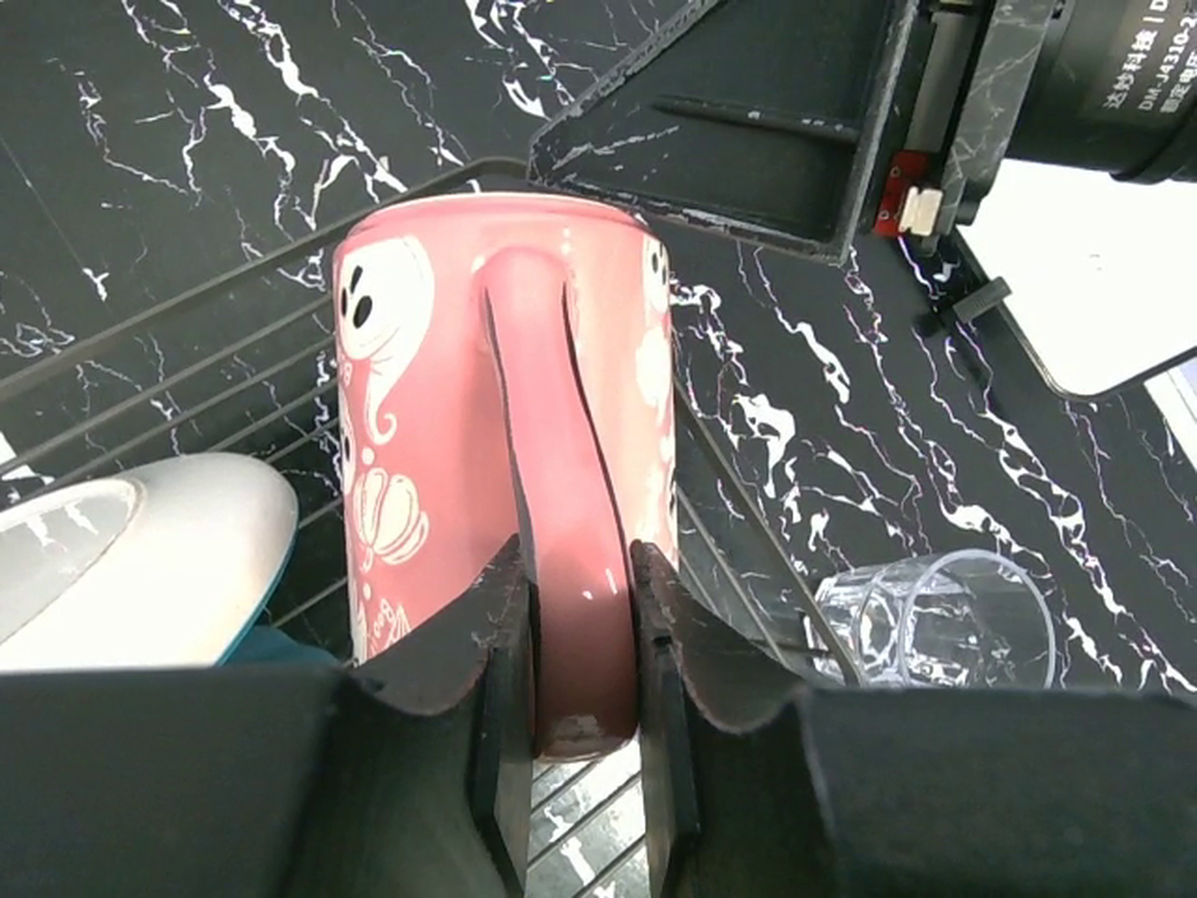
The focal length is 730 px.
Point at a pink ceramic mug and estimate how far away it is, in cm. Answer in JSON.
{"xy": [505, 345], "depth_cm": 12.9}
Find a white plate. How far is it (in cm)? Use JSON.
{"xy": [146, 565], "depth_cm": 17.0}
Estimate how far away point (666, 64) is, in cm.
15.7
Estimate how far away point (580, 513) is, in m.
0.11
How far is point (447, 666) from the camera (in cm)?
8.0
